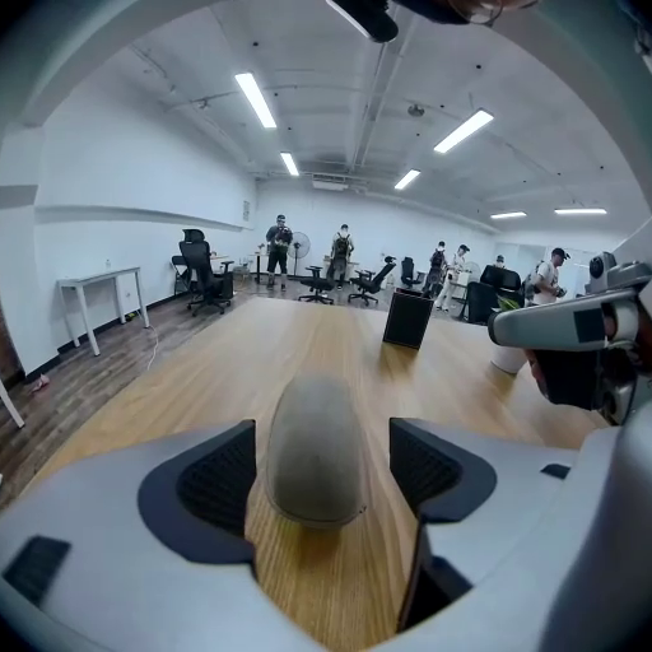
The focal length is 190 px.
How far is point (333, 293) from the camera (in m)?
4.313
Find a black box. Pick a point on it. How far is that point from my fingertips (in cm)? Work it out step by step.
Where the fingertips would meet: at (345, 412), depth ~ 11.0 cm
Black box: at (409, 313), depth ~ 39.4 cm
Ahead = object depth - fingertip depth = 39.4 - 11.0 = 28.4 cm
Right of the fingertips ~ 15.6 cm
Down from the fingertips ~ -7.6 cm
Straight-line distance = sqrt(ahead**2 + right**2 + down**2) = sqrt(28.4**2 + 15.6**2 + (-7.6)**2) = 33.3 cm
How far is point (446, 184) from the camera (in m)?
4.351
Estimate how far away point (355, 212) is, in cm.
525.9
